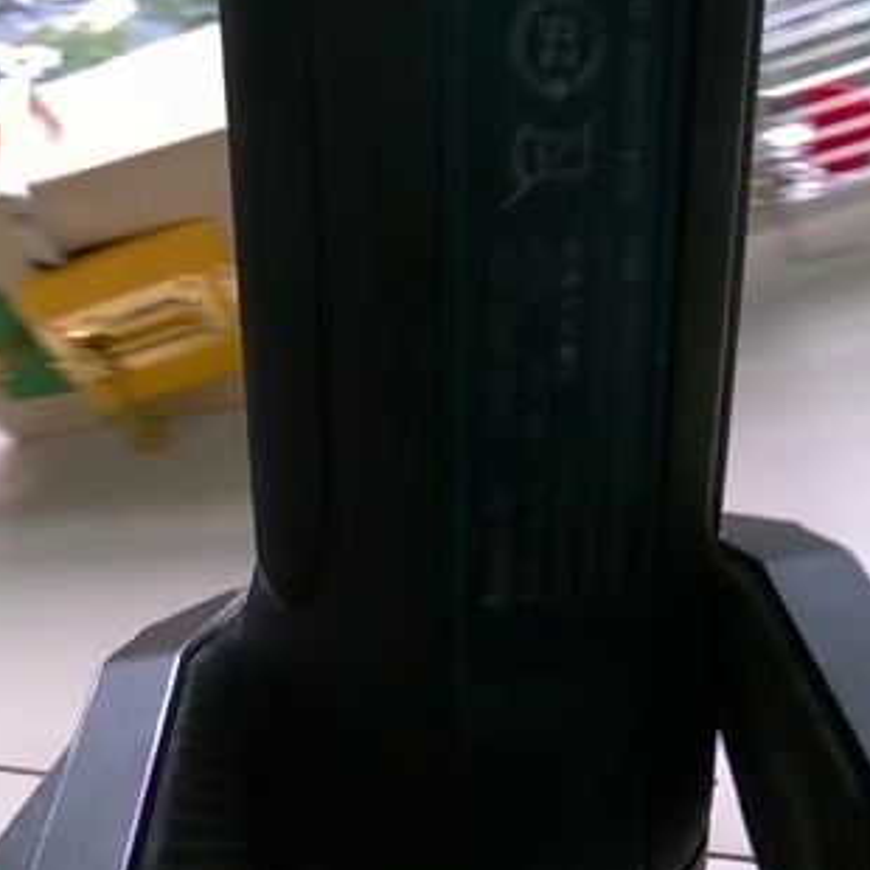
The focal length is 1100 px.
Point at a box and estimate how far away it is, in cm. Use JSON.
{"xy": [116, 158], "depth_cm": 34.0}
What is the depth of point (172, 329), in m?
0.39
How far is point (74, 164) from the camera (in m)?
0.35
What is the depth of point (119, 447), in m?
0.43
